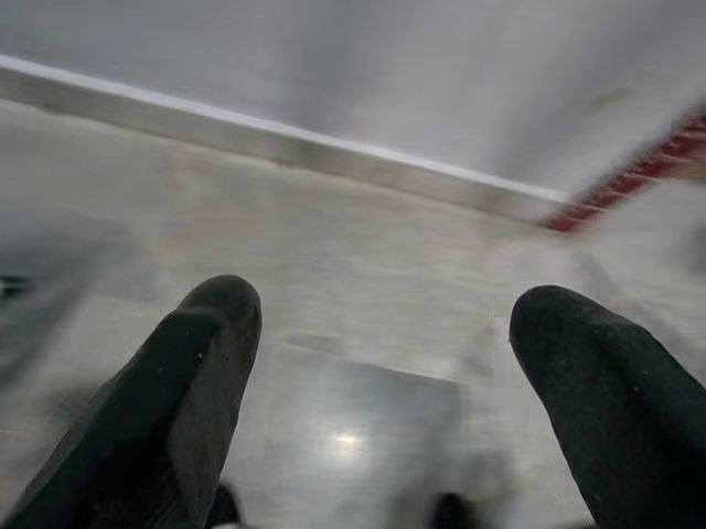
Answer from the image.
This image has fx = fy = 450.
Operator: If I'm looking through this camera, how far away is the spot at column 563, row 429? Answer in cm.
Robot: 8.4 cm
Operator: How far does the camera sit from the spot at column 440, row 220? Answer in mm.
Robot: 816 mm
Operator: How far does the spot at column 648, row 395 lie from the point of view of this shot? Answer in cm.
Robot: 6.3 cm
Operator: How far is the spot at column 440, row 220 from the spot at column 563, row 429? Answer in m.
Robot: 0.749 m
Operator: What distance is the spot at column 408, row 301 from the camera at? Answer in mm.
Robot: 753 mm
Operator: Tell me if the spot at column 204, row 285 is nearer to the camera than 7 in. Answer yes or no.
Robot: yes
